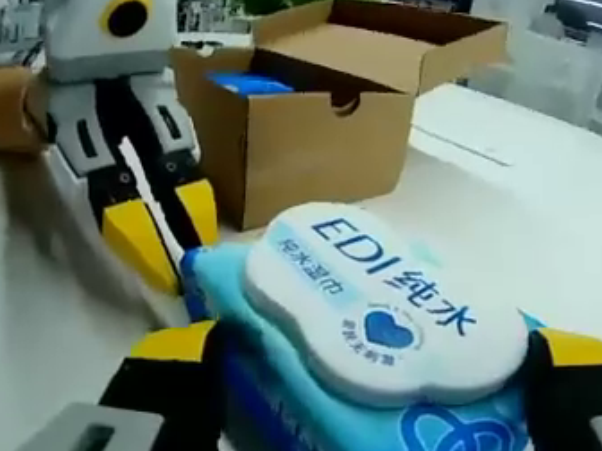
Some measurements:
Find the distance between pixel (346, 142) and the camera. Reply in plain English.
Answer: It's 10.5in away.
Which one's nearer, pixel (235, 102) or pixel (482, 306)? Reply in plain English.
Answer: Pixel (482, 306) is the nearer one.
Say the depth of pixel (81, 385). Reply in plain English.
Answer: About 5.3in.
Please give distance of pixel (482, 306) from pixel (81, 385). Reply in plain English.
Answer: roughly 6.4in
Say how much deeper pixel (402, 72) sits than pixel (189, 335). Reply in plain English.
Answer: The gap is 8.6in.
